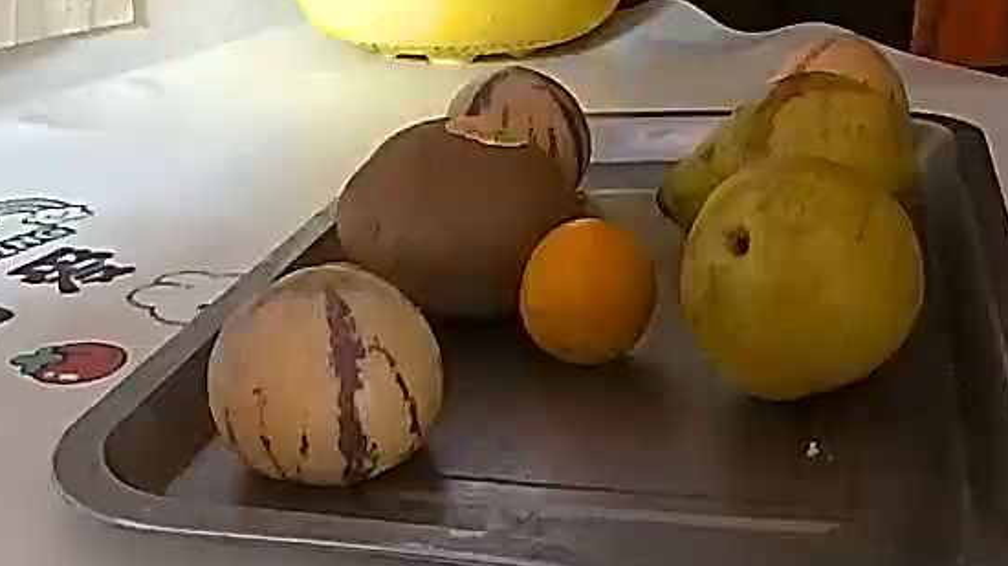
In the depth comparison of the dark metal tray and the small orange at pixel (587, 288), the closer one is the dark metal tray.
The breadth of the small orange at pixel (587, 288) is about thirty-two millimetres.
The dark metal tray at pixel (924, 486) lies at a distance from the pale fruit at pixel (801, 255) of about fifty-four millimetres.
